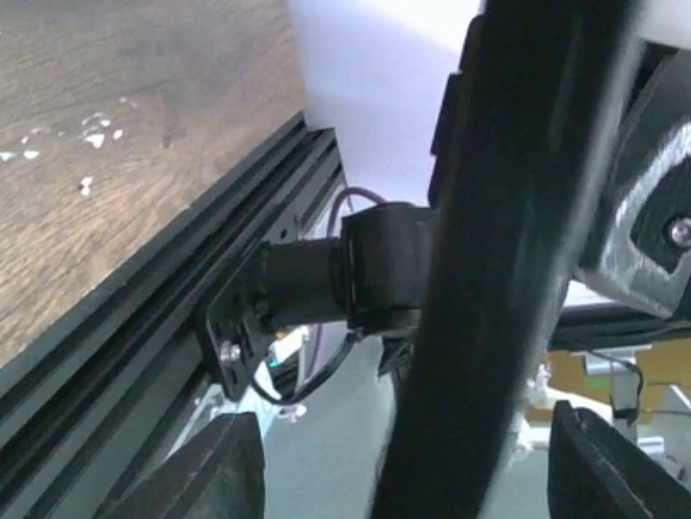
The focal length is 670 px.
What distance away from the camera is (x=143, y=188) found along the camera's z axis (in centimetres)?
38.7

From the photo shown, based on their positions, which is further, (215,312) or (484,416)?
(215,312)

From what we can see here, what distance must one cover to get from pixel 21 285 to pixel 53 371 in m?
0.042

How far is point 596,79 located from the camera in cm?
5.8

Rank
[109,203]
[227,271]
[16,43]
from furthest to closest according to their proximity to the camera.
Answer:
[227,271], [109,203], [16,43]

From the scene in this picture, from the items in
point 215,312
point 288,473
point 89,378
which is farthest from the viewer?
point 288,473

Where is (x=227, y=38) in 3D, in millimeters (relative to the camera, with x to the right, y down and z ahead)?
(-92, -174, 520)

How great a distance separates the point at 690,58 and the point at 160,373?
0.315m

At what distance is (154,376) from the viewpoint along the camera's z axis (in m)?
0.376

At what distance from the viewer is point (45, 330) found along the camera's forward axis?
0.992 feet

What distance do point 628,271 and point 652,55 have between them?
62 millimetres

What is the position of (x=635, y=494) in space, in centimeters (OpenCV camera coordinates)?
(2.9, 2.3, 6.6)

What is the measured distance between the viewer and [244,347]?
1.498 feet

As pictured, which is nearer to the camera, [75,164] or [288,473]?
[75,164]

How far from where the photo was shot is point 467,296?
6.6 cm

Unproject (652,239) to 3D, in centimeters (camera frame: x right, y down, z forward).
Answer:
(7.4, -0.5, 15.5)

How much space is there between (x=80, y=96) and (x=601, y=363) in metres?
0.680

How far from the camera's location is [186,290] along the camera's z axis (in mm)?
421

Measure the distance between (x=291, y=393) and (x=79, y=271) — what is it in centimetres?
24.7

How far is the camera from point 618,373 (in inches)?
31.83

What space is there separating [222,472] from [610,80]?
5.9 centimetres

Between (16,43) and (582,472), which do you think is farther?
(16,43)

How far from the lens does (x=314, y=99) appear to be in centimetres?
76.0
